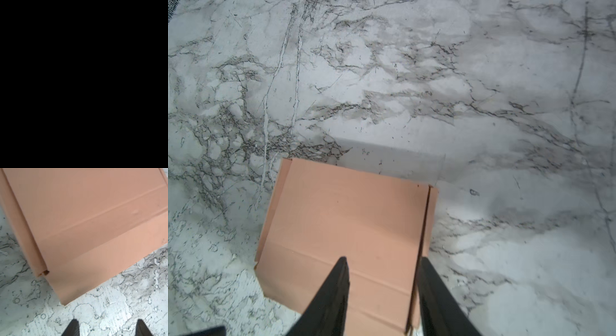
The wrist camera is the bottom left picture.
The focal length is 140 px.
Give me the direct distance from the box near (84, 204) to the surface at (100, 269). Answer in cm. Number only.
5.7
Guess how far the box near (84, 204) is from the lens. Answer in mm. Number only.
126
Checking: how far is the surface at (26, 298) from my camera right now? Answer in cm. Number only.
16.3
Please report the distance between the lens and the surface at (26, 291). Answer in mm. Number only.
163
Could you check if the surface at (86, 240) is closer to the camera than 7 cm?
no
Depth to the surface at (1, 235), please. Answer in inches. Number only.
6.5
